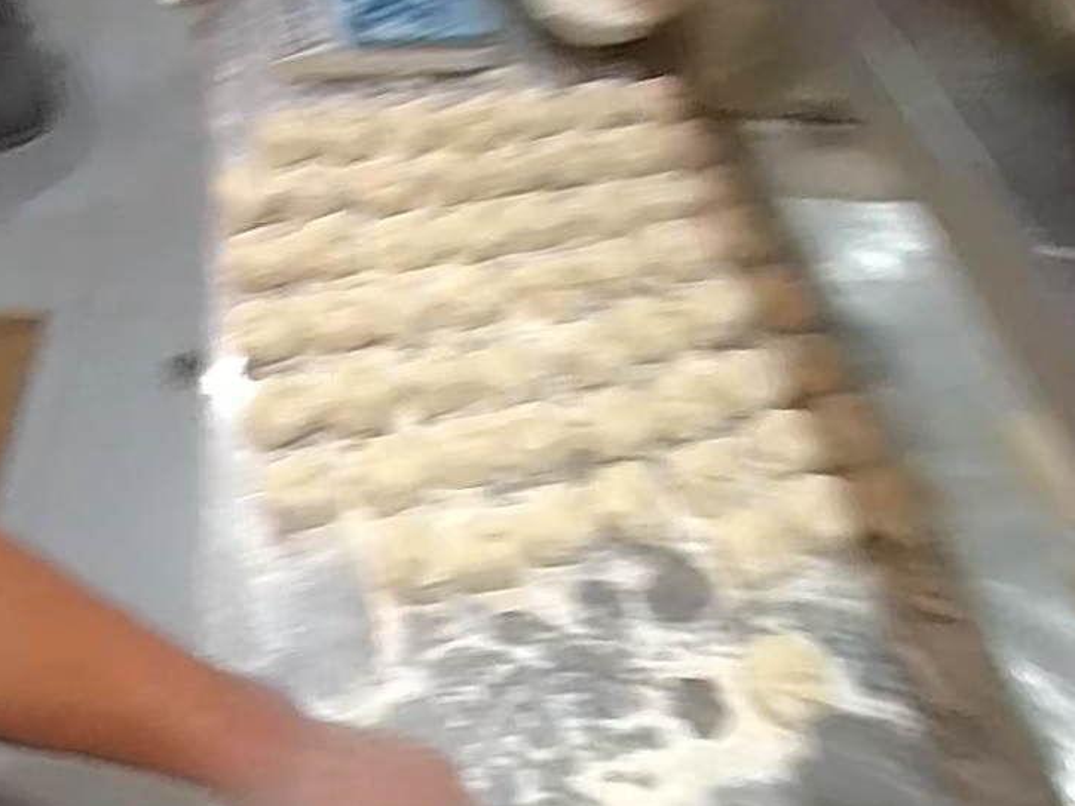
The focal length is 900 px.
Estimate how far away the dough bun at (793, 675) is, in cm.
54.8
